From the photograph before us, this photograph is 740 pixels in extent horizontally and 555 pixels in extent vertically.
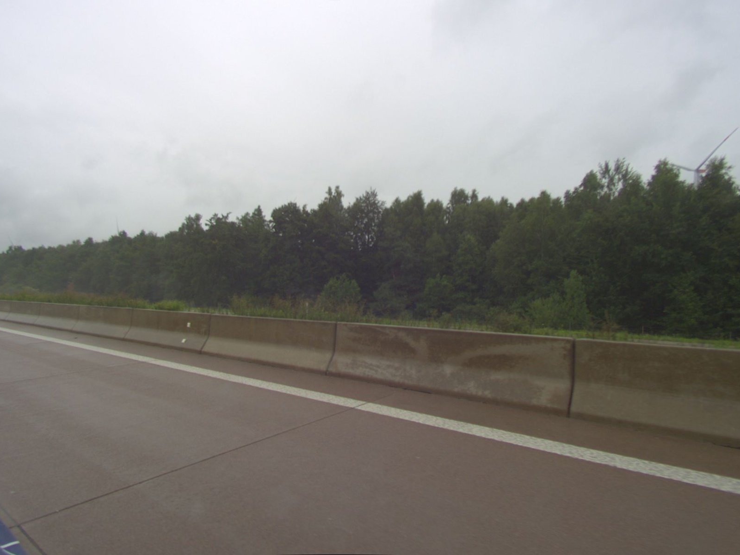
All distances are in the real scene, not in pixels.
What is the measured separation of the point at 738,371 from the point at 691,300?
4565cm

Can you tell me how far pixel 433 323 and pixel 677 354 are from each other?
2.79 metres

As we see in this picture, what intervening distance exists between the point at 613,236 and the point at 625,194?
8.61 meters

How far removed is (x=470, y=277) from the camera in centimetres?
7034

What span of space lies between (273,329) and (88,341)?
22.5 feet

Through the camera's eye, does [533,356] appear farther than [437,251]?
No

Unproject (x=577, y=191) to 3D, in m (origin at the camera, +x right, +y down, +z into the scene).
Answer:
(27.97, -11.30, 64.61)

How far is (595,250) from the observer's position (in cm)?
4889

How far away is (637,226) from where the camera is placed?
47.2 m

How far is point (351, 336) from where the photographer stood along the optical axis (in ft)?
23.4

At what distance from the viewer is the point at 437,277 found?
232 ft

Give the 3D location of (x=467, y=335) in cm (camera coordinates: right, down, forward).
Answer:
(125, 71, 602)

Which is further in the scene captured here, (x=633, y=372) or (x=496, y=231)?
(x=496, y=231)

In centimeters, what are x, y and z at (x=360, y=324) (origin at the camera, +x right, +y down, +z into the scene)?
(-15, 70, 700)

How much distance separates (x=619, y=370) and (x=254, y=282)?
75732 mm

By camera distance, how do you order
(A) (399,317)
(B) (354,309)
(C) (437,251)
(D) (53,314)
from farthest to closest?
(C) (437,251)
(D) (53,314)
(B) (354,309)
(A) (399,317)

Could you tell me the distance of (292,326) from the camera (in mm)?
7951

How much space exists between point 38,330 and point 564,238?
50.5 meters

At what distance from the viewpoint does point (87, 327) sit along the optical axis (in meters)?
13.1

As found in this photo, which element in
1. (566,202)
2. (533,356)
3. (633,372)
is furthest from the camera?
(566,202)

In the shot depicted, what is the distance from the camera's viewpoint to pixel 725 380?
4461 millimetres

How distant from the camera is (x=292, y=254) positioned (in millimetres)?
74772

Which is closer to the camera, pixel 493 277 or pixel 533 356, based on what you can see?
pixel 533 356
